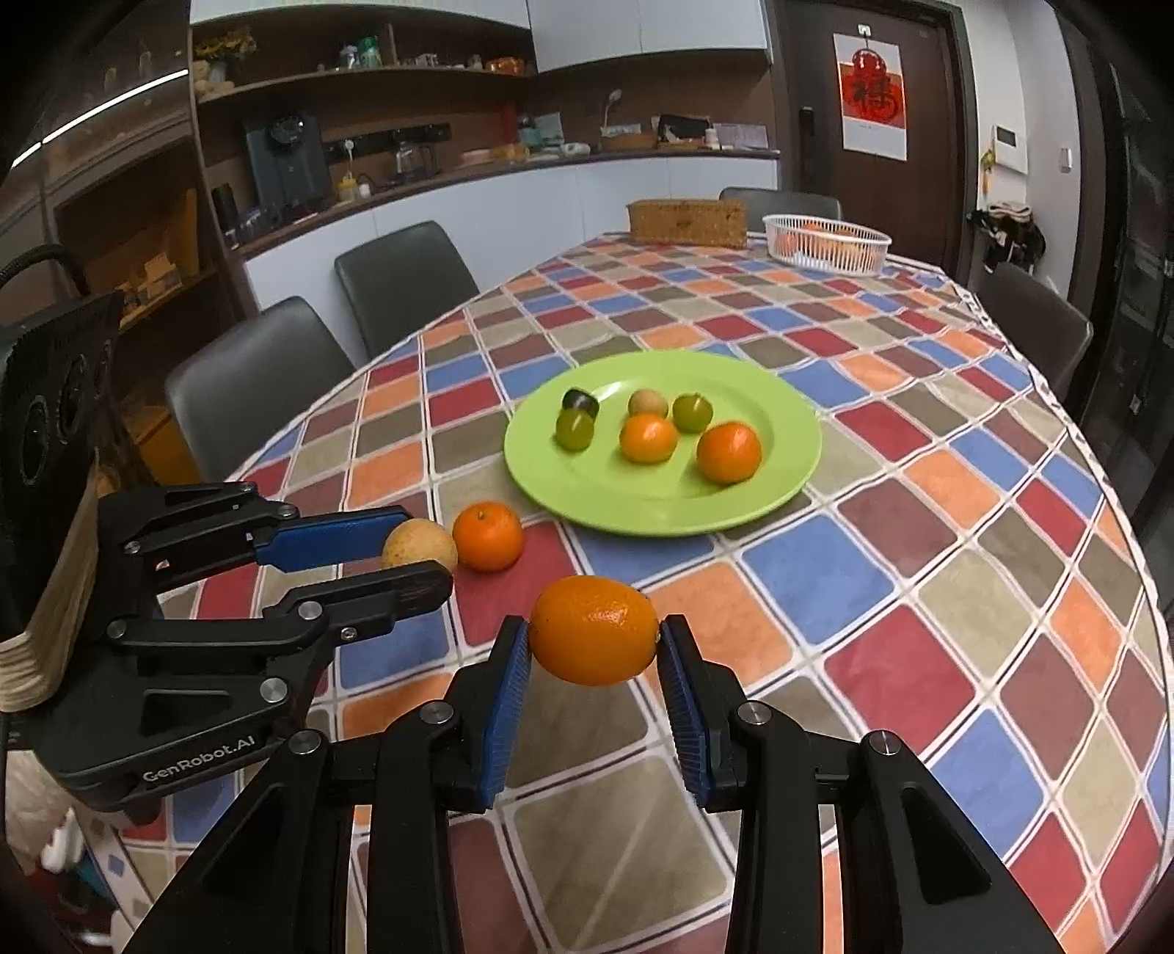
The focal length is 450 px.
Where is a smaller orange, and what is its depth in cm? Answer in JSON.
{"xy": [486, 531], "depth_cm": 23.4}
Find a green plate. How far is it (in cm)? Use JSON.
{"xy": [596, 488], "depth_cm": 27.4}
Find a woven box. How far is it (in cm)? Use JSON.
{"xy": [658, 220], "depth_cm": 82.0}
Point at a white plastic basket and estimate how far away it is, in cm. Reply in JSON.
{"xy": [817, 243], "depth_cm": 63.6}
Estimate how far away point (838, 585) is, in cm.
21.1
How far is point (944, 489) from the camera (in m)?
0.25
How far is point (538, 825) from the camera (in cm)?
14.7
